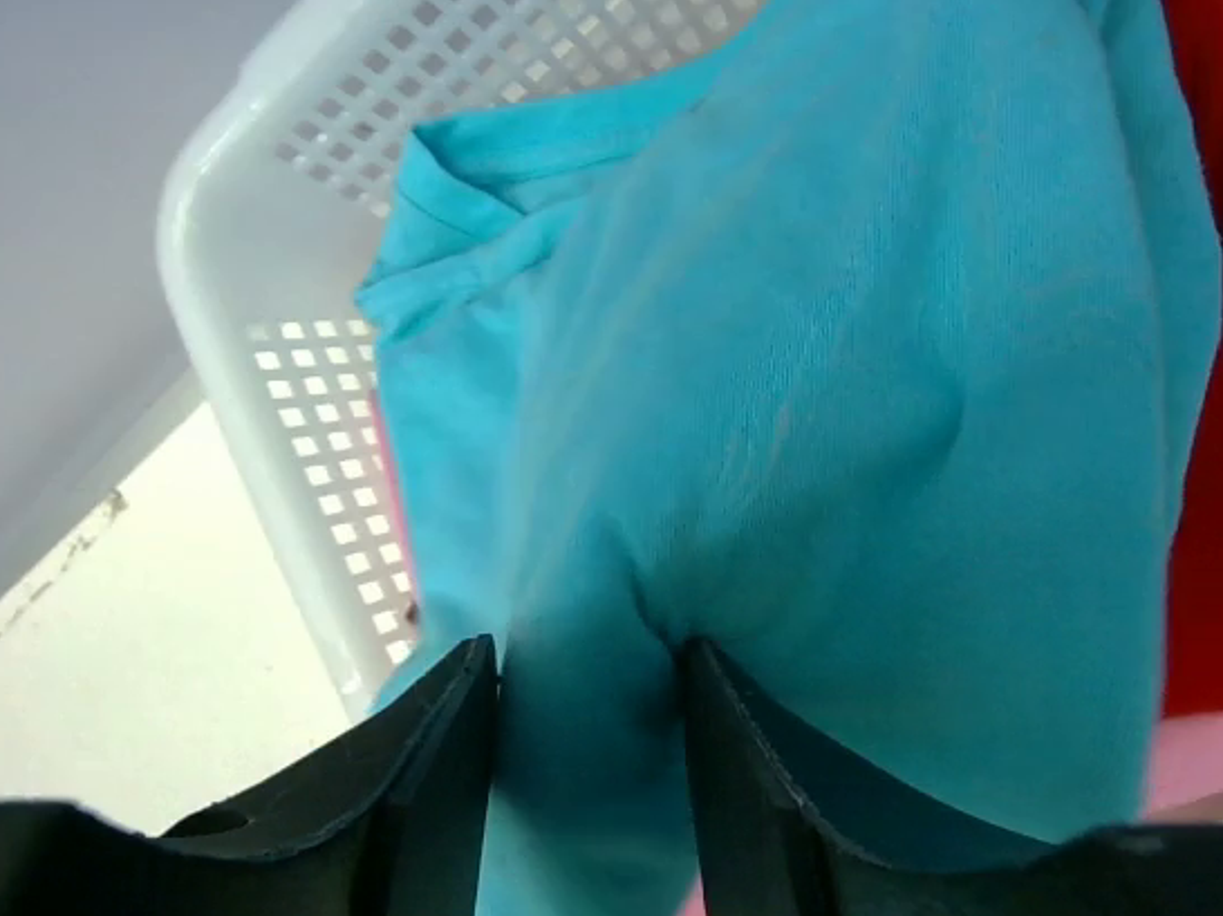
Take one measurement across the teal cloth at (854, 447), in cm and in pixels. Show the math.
Physical size ≈ 19.5 cm
Opposite edges: (417, 572), (1214, 345)
Size in pixels = √((1214 - 417)² + (572 - 345)²) = 829 px
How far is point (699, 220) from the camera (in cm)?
16.2
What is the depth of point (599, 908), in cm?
14.4
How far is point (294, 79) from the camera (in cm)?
25.0
